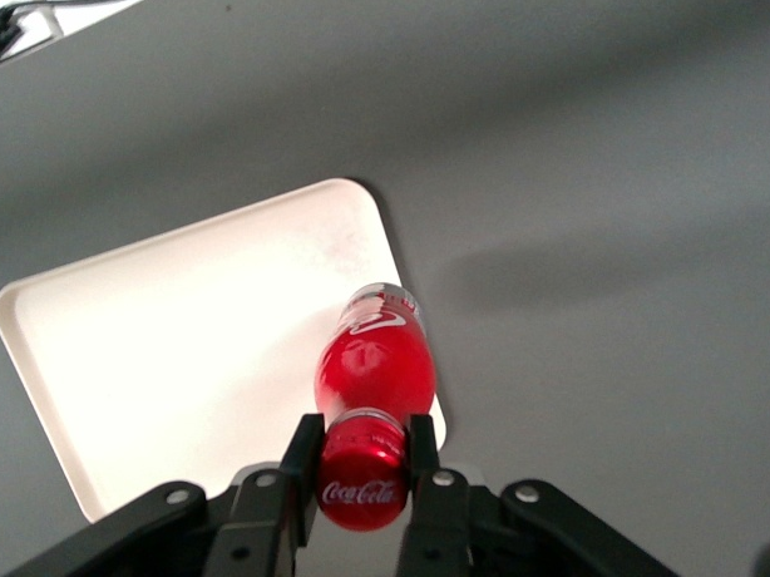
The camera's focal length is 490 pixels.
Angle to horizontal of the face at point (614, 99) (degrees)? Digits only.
0
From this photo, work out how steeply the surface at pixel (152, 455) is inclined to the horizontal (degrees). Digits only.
1
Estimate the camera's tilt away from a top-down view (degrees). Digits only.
13
